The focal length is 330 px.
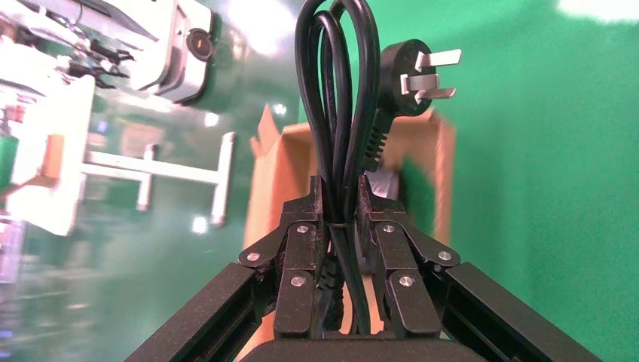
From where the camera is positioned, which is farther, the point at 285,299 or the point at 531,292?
the point at 531,292

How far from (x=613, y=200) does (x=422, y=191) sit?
139 millimetres

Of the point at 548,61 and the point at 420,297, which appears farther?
the point at 548,61

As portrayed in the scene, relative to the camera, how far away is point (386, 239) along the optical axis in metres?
0.115

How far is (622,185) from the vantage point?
23.1 cm

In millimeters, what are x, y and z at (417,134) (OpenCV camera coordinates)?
(94, -49, 317)

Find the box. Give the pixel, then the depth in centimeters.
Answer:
(273, 177), 37.7 centimeters

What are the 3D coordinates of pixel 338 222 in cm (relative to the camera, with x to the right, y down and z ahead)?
(0.9, 1.7, 15.5)

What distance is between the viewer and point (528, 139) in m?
0.268

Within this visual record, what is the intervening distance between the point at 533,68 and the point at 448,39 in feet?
0.267

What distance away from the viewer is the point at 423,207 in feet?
1.030

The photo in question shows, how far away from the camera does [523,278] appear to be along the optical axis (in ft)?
0.864

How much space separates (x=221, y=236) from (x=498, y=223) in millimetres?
387

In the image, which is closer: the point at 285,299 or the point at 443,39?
the point at 285,299

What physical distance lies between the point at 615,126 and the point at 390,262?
0.242 metres

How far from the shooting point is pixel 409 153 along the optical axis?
32.6cm

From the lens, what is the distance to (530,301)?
10.20 inches

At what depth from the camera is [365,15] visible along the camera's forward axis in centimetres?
12.5

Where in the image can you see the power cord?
(337, 113)
